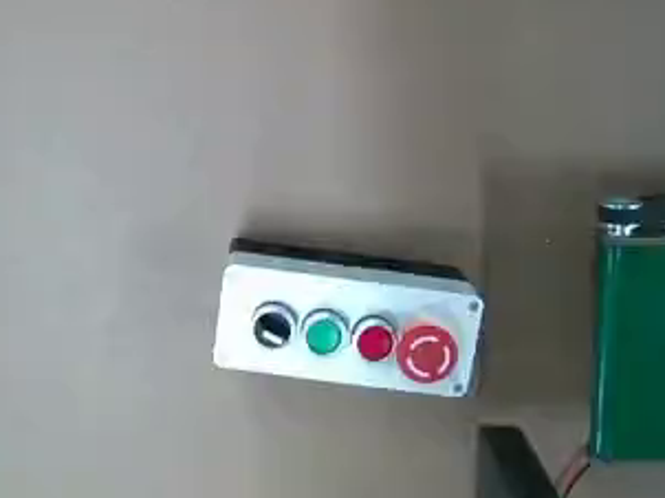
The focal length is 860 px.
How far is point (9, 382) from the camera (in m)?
0.633
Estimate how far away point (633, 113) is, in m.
0.603
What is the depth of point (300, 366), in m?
0.555
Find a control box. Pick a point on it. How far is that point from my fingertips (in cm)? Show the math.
Where the fingertips would meet: at (231, 439), depth ≈ 15.6 cm
Control box: at (304, 314), depth ≈ 55.4 cm
Ahead = object depth − fingertip depth = 55.4 − 15.6 = 39.8 cm
Right of the fingertips ≈ 2.7 cm
Down from the fingertips ≈ 4.8 cm
Distance = √(ahead² + right² + down²) = √(39.8² + 2.7² + 4.8²) = 40.2 cm
